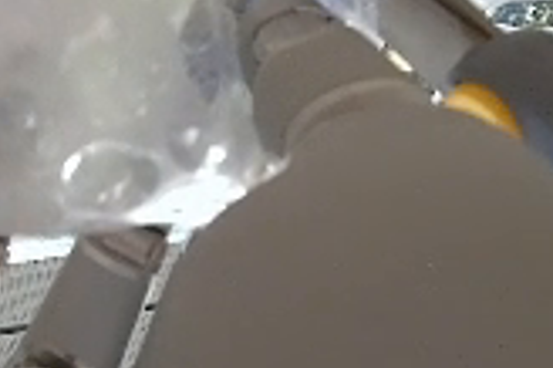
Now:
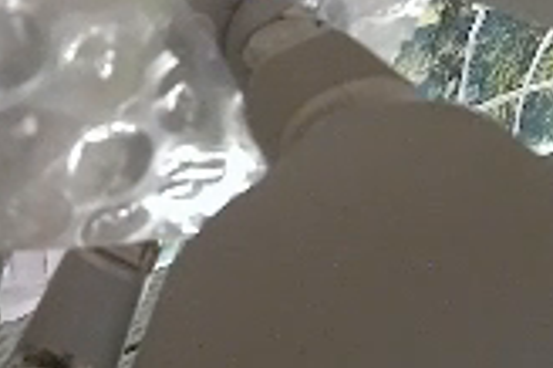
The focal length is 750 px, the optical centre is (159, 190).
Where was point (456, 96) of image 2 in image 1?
hidden
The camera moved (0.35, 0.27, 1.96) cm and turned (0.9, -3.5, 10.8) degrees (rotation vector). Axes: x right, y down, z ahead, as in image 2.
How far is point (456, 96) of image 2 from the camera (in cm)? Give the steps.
In image 1: hidden, so can't triangulate
Depth by eye ≈ 93.9 cm
